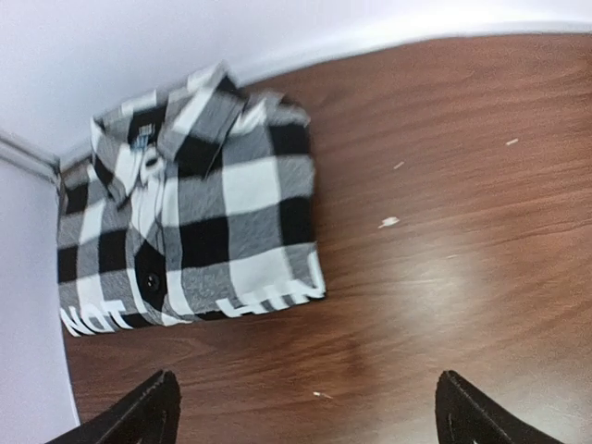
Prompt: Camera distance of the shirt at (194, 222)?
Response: About 8.3 in.

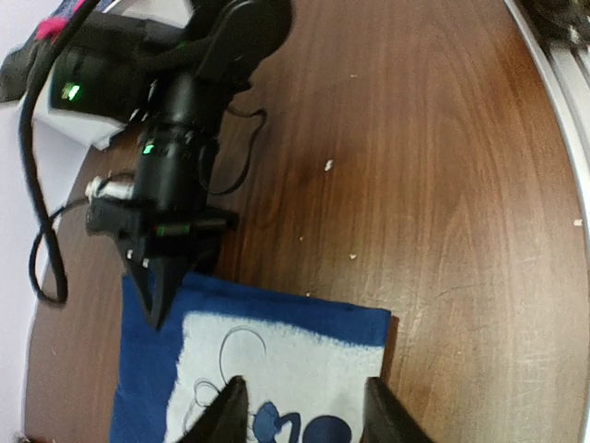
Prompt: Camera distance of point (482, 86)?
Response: About 8.0 in.

